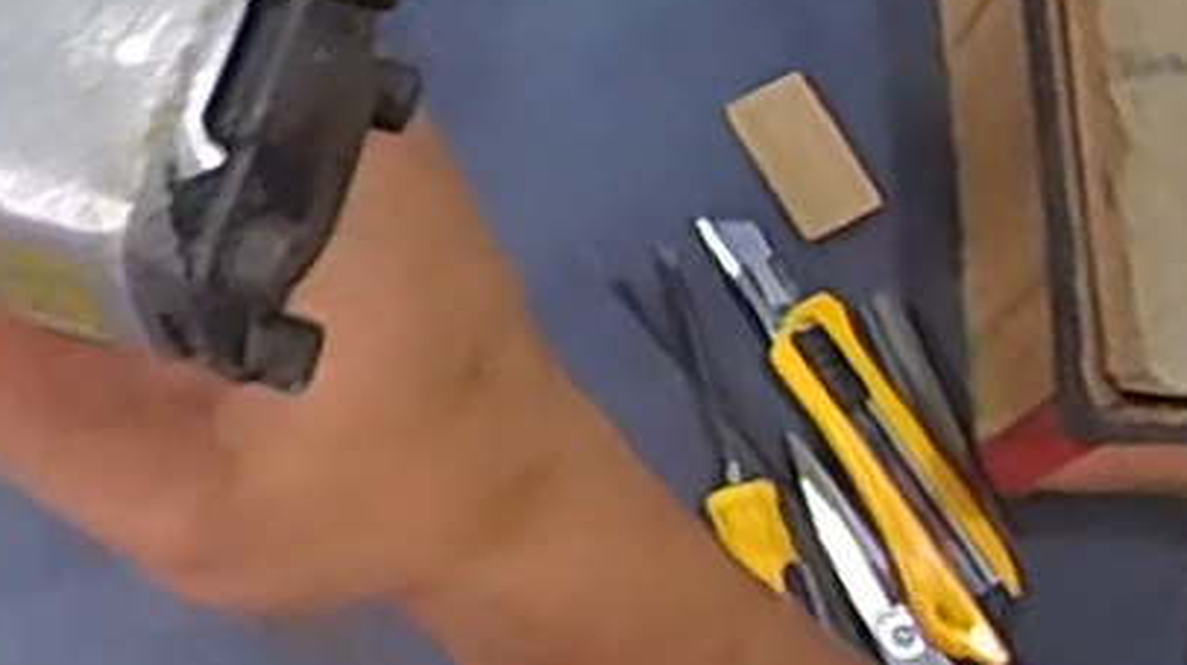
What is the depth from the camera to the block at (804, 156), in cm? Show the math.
Opposite edges: (759, 85), (850, 228)
Physical span across the view ≈ 6.3 cm
Span in pixels = √((850 - 759)² + (228 - 85)²) = 169 px
Focal length ≈ 2050 px
Distance = focal length · physical span / span in pixels = 2050 · 6.3 / 169 = 76.4 cm
